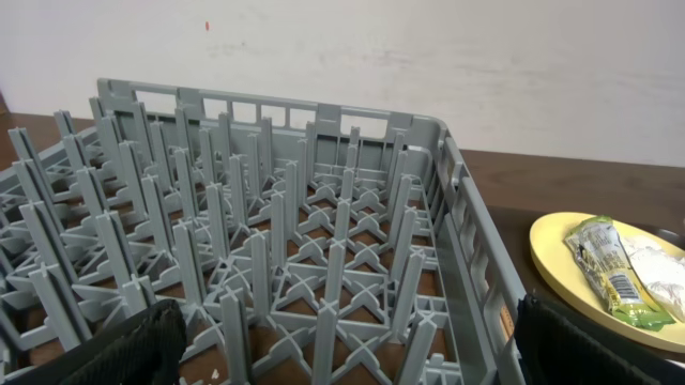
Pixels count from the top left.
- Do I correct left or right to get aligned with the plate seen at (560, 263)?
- Right
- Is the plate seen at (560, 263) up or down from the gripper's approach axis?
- Down
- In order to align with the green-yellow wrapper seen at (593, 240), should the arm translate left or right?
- Right
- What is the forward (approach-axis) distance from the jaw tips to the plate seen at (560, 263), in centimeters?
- 22.4 centimeters
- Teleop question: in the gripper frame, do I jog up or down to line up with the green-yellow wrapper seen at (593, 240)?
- Down
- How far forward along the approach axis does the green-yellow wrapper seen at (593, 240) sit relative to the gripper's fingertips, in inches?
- 9.2 inches
